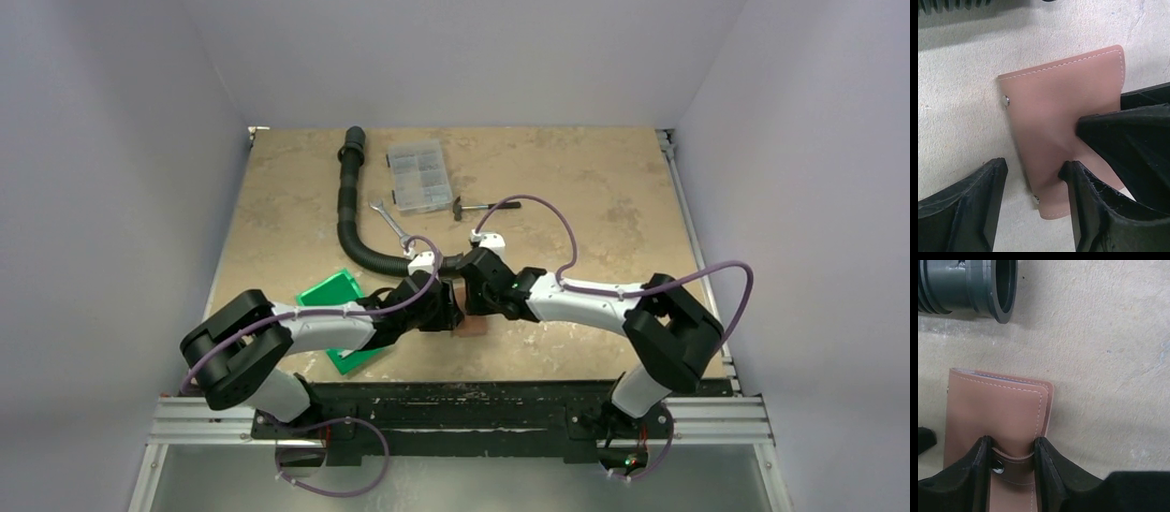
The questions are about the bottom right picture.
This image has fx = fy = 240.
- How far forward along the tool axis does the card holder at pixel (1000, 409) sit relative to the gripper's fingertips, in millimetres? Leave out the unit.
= 12
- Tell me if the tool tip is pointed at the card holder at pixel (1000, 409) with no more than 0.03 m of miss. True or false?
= true
